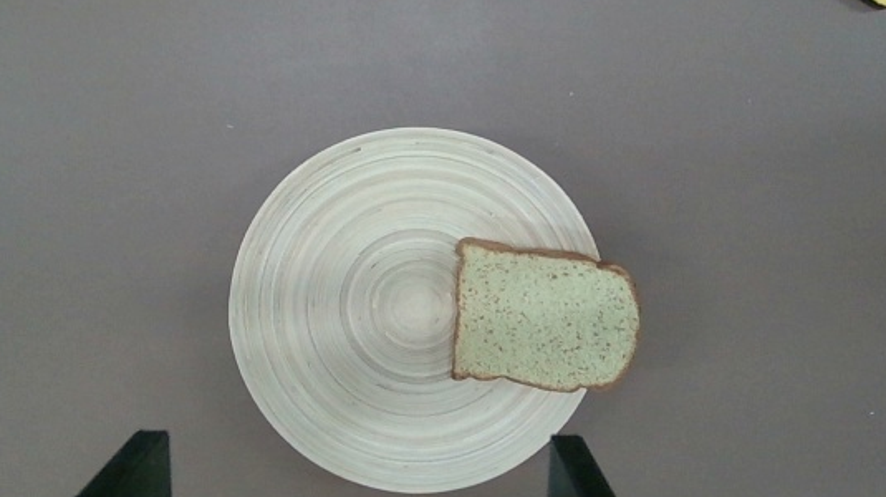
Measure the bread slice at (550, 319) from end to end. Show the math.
Real size ≈ 14.0 cm
Endpoints: (456, 307), (638, 332)
Size in the image = √((638 − 456)² + (332 − 307)²) = 184 px
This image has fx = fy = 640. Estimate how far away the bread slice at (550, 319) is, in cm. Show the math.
Depth = focal length × real size ÷ size in the image = 640 × 14.0 ÷ 184 = 48.7 cm
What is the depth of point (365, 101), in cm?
52.9
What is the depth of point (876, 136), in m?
0.527
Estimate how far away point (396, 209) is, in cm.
52.0
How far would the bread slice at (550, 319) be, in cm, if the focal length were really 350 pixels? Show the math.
Depth = focal length × real size ÷ size in the image = 350 × 14.0 ÷ 184 = 26.6 cm
